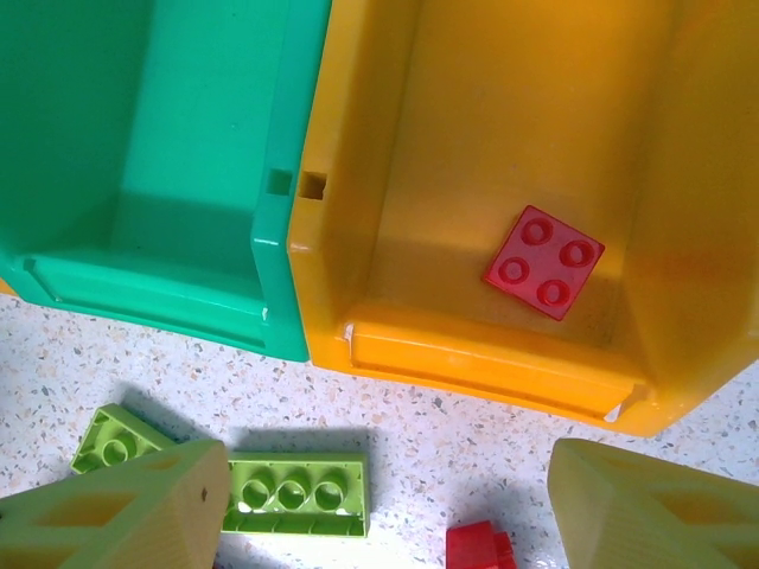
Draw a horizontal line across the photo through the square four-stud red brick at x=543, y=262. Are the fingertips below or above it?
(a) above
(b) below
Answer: (b) below
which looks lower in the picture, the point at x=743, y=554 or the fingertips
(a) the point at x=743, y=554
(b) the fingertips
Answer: (a) the point at x=743, y=554
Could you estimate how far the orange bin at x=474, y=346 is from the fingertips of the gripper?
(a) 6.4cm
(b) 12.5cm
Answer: (a) 6.4cm
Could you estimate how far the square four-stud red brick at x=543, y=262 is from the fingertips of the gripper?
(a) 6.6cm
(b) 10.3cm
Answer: (b) 10.3cm
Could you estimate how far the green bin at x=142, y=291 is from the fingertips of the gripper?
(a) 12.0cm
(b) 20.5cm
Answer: (a) 12.0cm
